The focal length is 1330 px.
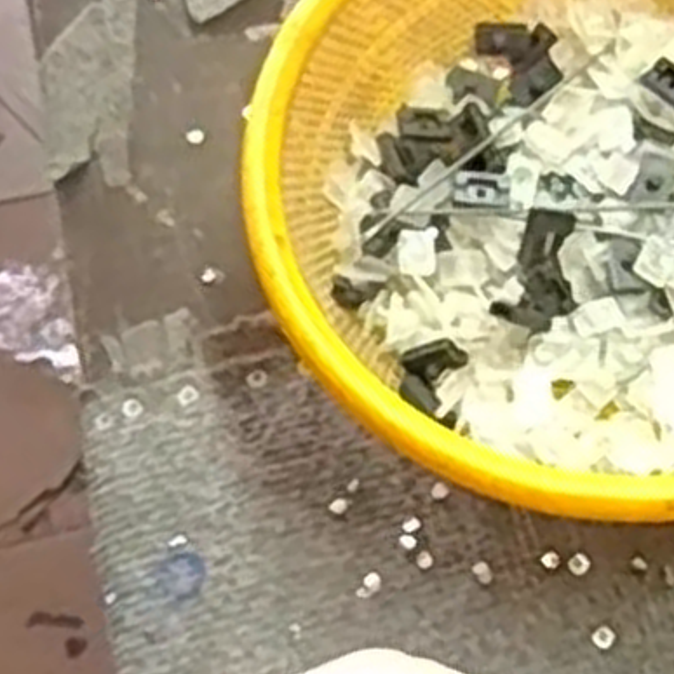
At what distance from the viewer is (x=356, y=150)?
0.48 m

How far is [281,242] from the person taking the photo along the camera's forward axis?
1.340 feet

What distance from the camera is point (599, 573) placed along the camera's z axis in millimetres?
437

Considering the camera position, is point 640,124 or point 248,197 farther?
point 640,124

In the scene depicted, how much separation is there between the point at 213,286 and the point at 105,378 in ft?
0.17

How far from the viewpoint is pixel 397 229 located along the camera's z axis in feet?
1.50

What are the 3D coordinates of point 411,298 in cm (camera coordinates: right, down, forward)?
(2.5, -1.3, 45.1)

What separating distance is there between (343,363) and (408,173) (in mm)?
103

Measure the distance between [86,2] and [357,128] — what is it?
0.448 ft

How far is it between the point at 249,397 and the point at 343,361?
82mm

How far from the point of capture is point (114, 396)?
473 mm

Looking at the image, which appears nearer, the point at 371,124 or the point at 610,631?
the point at 610,631

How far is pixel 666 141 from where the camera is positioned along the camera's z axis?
461 millimetres

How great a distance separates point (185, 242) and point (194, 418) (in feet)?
0.23

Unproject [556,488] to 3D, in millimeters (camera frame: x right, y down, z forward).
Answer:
(62, 43, 373)

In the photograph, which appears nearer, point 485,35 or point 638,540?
point 638,540

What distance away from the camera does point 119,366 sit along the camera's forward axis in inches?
18.77

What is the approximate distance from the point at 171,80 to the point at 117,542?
0.18 metres

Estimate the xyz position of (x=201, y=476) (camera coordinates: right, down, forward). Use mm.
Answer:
(-45, 46, 459)

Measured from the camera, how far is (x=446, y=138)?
1.567 feet

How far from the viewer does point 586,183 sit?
465 millimetres
